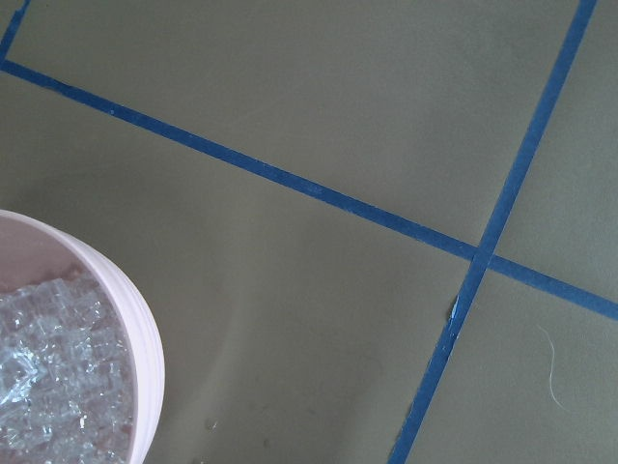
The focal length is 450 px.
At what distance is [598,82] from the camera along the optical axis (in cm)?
29.3

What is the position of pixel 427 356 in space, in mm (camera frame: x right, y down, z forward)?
(77, 83, 294)

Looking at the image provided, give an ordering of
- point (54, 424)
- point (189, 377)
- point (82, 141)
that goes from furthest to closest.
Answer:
point (82, 141) > point (189, 377) > point (54, 424)

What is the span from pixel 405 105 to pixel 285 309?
0.164 m

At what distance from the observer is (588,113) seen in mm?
292

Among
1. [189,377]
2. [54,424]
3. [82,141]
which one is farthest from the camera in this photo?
[82,141]

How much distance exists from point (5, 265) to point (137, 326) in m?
0.138

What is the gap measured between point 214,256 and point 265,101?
0.386 ft

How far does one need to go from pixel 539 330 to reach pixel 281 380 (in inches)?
6.77

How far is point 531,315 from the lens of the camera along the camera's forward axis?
28.7 cm

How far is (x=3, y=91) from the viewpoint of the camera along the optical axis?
0.353 meters

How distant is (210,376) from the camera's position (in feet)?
1.023

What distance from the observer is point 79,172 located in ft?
1.110

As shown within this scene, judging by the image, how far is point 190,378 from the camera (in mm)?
314

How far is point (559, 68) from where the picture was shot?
0.297 meters

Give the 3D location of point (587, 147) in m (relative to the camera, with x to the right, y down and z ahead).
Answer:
(0.181, -0.054, 0.291)

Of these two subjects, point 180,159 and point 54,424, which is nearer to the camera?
point 54,424

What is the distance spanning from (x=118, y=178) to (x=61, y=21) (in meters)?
0.138

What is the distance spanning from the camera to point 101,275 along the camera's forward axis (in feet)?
0.755

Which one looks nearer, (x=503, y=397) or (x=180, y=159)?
(x=503, y=397)

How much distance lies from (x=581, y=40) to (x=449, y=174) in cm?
12.5

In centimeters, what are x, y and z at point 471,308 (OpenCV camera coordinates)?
(10.6, 5.1, 29.2)

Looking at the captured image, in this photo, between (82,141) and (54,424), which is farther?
(82,141)
